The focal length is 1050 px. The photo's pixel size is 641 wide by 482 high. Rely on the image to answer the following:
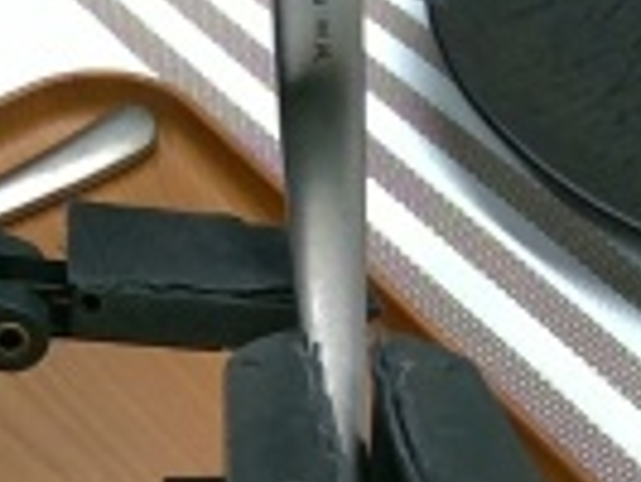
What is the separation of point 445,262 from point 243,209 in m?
0.06

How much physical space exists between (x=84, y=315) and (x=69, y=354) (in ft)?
0.38

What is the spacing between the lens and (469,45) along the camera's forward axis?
30.0 centimetres

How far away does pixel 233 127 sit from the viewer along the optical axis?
0.30 meters

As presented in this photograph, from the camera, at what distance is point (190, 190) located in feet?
0.93

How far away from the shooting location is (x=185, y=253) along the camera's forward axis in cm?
14.0

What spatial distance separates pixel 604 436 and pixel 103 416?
115mm

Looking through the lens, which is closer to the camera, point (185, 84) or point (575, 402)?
point (575, 402)

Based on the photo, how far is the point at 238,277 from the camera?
0.14 meters

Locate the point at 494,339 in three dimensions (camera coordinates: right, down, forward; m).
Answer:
(0.042, 0.025, 0.259)

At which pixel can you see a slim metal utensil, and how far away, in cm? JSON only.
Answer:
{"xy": [320, 137], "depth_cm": 13.2}

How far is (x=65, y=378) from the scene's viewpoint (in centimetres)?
24.0

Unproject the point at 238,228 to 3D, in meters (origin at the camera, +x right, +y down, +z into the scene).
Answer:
(-0.012, -0.002, 0.151)

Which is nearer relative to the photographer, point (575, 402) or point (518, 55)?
point (575, 402)

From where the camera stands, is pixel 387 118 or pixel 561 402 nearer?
pixel 561 402

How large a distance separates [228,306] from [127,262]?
0.57 inches

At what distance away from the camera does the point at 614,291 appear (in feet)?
0.89

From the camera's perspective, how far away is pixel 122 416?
0.23 metres
